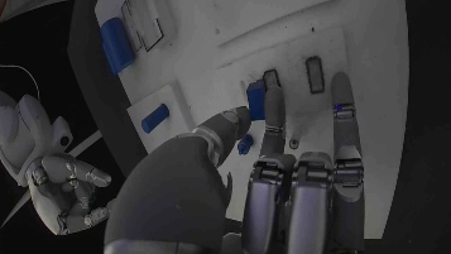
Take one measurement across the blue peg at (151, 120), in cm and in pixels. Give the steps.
Actual span ~ 3.9 cm
Endpoints: (143, 128), (167, 108)
Apparent span = sqrt((167 - 143)**2 + (128 - 108)**2) = 31 px
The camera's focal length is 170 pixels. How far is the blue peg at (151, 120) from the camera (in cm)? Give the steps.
Depth = focal length * actual span / apparent span = 170 * 3.9 / 31 = 21.4 cm
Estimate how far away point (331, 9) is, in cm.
10.0
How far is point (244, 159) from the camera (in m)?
0.218
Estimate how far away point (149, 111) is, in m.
0.246
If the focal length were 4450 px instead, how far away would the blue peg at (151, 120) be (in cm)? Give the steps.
Depth = focal length * actual span / apparent span = 4450 * 3.9 / 31 = 559.8 cm
